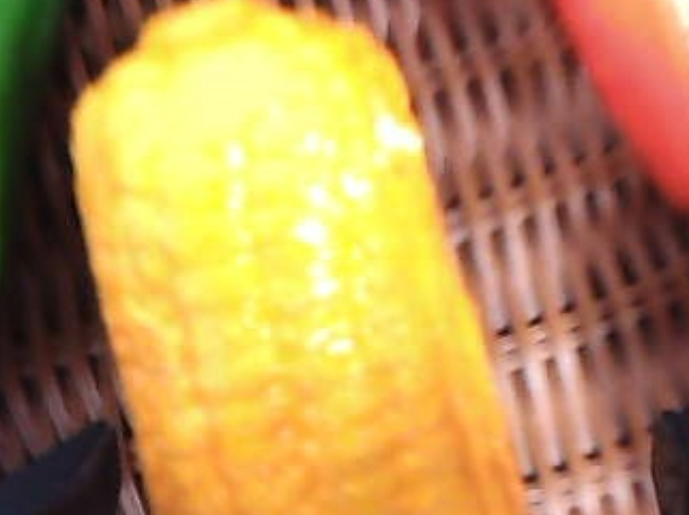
Estimate the distance between the camera and point [310, 134]. 4.4 inches
is point [318, 194] behind point [610, 428] depth-wise nope
Next: the corn located at [320, 402] or point [35, 421], which is closer to the camera? the corn located at [320, 402]
